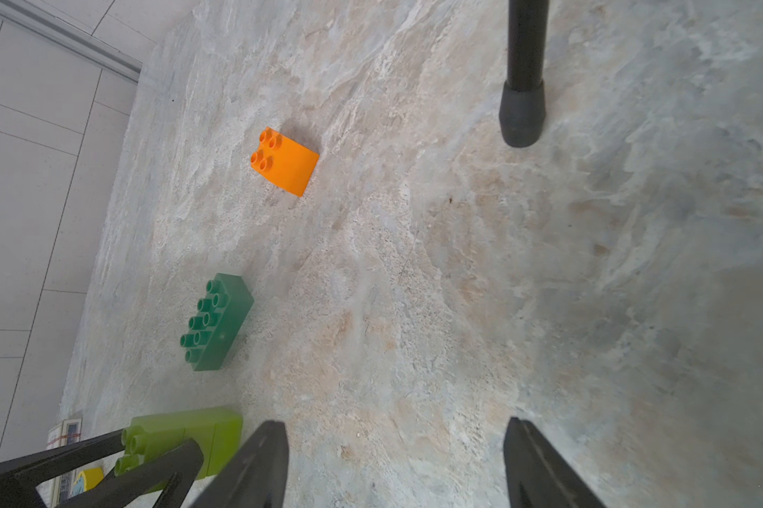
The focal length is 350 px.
Q1. how far left right up down to get on the green block
(in centimeters) A rough figure will do. Number only. Positive means right and down.
A1. (-13, +12)

Q2. Is the dark green brick inside 10 cm of the manipulator's finger tips?
A2. no

Q3. Along the tool's pointing axis, how far past the tip is the green block? (in centimeters) A rough figure will do. Number only.
A3. 8

